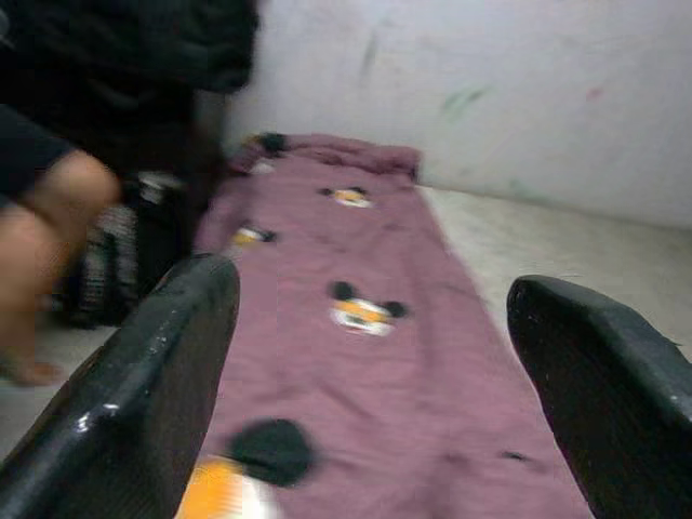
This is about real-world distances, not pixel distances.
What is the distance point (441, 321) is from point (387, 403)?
0.730 feet

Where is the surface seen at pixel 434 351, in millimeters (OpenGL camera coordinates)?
(132, -147, -674)

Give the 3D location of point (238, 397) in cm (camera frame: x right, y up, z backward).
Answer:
(-13.6, -17.5, -54.3)

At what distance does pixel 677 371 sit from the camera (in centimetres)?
6.1

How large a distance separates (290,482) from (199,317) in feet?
1.45

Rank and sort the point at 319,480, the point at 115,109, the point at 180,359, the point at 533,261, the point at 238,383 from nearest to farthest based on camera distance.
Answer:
the point at 180,359 → the point at 319,480 → the point at 238,383 → the point at 115,109 → the point at 533,261

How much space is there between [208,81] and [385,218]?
499 mm

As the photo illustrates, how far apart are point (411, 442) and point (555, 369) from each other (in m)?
0.48

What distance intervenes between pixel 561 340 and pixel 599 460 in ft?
0.07

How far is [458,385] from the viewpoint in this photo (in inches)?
24.21

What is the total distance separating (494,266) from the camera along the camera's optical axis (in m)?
1.04

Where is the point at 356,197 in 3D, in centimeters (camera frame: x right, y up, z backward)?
(2.2, 15.5, -115.9)

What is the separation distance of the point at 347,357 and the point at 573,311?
0.58 metres

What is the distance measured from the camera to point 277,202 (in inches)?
40.81

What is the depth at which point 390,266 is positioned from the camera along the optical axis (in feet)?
2.91

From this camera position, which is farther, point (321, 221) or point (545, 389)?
point (321, 221)

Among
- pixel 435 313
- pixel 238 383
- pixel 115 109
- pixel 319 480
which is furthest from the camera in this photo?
pixel 115 109

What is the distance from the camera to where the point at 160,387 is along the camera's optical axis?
61 mm

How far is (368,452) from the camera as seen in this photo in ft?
1.65

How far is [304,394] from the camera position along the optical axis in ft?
1.83

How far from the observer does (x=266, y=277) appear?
780 millimetres

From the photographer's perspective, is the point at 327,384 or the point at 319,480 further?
the point at 327,384
